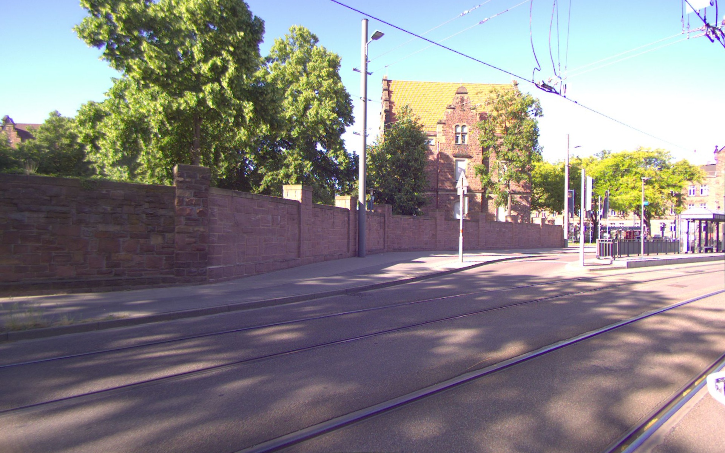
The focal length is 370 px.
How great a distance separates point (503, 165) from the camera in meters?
44.6

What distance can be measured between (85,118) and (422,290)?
666 inches

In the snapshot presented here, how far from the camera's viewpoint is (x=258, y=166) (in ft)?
117

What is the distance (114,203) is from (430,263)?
34.9 feet

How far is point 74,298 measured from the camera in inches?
274

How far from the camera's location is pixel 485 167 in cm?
4429

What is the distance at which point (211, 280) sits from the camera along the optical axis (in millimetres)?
9119

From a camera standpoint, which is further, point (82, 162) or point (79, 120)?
point (82, 162)

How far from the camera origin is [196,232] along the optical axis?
897 cm

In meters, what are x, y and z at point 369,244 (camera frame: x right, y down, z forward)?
(0.22, 0.77, 19.32)

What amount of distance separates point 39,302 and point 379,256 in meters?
12.0

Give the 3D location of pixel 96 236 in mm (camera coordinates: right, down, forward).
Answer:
(-5760, 144, 7976)

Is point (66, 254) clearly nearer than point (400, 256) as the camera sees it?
Yes

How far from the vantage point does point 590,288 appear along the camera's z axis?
9.87 m

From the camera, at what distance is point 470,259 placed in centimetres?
1727

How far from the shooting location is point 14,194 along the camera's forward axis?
7.26 meters

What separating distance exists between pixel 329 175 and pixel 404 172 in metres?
10.4

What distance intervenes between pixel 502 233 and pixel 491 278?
19728mm

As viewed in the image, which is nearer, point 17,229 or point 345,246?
point 17,229

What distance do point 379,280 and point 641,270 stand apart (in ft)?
37.7

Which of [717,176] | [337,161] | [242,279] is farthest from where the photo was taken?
[717,176]

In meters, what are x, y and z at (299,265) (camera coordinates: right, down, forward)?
(-2.21, 1.15, 12.39)

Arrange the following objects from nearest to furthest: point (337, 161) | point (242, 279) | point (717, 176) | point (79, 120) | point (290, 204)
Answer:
point (242, 279) → point (290, 204) → point (79, 120) → point (337, 161) → point (717, 176)
